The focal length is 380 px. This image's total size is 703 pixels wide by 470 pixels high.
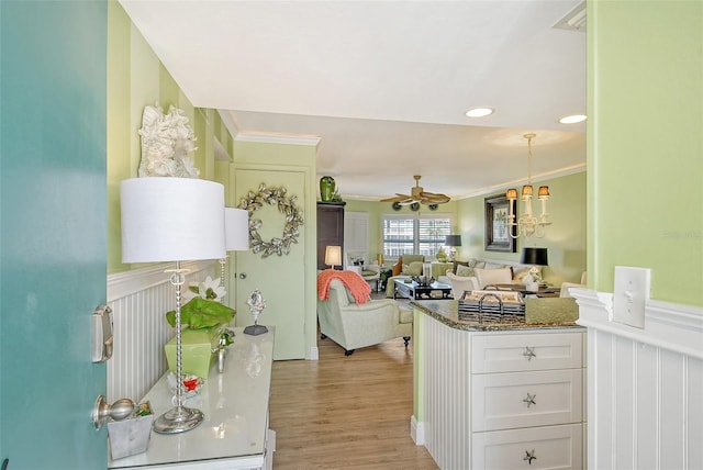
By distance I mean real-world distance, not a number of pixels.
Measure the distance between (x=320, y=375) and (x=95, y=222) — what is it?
10.3ft

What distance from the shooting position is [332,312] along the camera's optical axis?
4430 millimetres

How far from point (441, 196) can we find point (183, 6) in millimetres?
5240

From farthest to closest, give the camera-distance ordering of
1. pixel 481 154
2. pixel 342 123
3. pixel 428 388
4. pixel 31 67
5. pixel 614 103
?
1. pixel 481 154
2. pixel 342 123
3. pixel 428 388
4. pixel 614 103
5. pixel 31 67

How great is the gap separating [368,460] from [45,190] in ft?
7.25

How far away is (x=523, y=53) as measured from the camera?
63.7 inches

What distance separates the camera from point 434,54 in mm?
1612

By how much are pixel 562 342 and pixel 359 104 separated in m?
1.68

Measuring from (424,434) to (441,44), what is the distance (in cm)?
220

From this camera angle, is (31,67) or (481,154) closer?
(31,67)

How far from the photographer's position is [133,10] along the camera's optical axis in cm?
133

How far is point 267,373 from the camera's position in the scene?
1.65 meters

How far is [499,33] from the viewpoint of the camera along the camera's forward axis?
1.46m

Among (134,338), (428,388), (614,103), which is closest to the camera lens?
(614,103)

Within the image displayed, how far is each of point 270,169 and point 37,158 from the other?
3.45m

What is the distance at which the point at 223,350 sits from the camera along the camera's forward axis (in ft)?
5.72

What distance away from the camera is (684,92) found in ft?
2.30

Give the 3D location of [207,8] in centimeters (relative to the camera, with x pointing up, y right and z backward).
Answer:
(77, -49, -129)

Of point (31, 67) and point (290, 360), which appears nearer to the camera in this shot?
point (31, 67)

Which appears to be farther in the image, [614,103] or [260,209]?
[260,209]

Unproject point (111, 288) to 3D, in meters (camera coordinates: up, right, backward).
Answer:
(-0.18, -0.82, -1.29)

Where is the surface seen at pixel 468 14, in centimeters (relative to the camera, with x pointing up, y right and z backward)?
(77, 41, -133)

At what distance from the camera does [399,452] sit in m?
2.29
